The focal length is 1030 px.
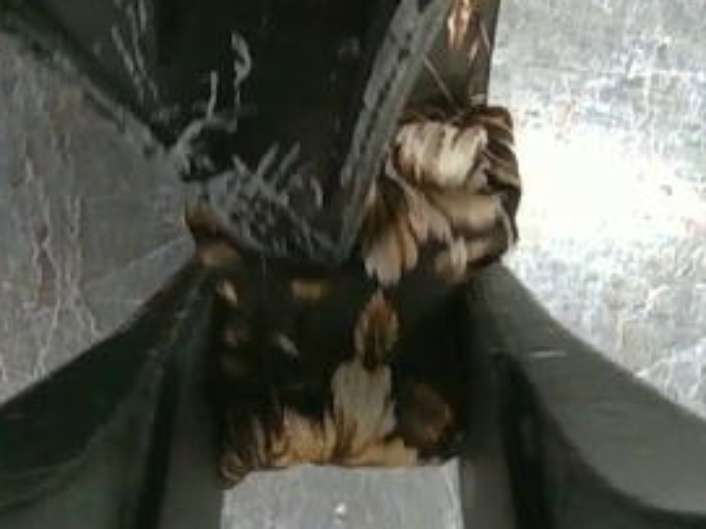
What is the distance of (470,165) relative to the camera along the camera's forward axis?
12.1cm

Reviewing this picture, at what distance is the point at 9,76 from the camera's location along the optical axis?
0.14 m

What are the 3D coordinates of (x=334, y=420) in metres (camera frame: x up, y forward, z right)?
(-0.018, 0.124, -0.002)

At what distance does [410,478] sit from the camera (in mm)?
173

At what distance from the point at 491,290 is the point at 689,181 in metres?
0.05

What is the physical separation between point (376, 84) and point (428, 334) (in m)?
0.04

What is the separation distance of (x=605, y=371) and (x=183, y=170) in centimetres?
4.7

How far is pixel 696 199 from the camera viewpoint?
154 millimetres

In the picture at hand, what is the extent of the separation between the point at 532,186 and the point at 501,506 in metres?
0.06

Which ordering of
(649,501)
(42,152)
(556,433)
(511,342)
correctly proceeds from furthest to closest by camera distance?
(42,152) > (511,342) > (556,433) > (649,501)

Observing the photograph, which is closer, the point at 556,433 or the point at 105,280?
the point at 556,433

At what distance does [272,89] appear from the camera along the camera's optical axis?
9.7 cm

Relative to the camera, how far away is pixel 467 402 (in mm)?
128

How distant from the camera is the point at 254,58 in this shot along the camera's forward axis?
93 mm

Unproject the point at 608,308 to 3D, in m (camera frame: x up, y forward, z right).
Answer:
(-0.007, 0.161, 0.040)

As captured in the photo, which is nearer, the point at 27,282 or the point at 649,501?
the point at 649,501

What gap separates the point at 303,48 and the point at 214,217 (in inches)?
1.16

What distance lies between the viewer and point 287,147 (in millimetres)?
103

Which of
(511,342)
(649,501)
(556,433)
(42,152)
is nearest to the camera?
(649,501)

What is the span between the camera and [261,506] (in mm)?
173

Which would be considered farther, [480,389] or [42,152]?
[42,152]

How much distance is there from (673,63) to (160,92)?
8.1 cm

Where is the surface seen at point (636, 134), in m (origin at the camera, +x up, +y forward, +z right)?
(0.019, 0.149, 0.042)
